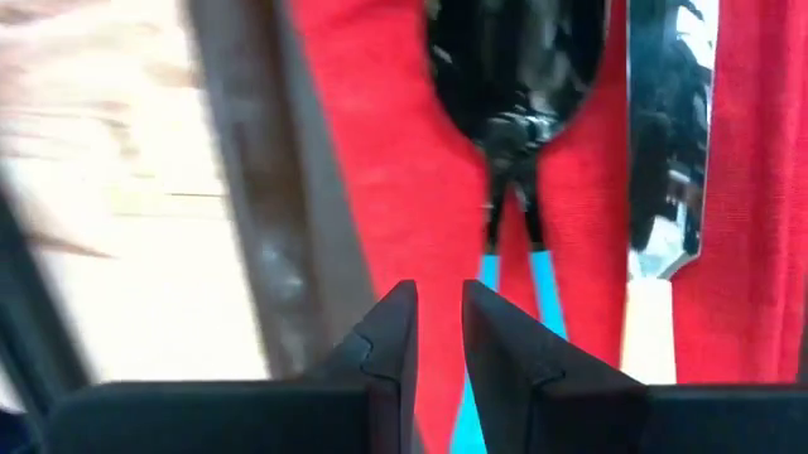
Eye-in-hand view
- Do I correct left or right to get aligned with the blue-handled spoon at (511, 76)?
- Right.
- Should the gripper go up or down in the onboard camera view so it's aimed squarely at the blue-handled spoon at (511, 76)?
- Up.
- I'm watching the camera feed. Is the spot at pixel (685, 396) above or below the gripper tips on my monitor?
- Below.
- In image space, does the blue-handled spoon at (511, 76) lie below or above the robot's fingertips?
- Above.
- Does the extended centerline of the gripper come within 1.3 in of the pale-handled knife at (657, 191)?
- No.
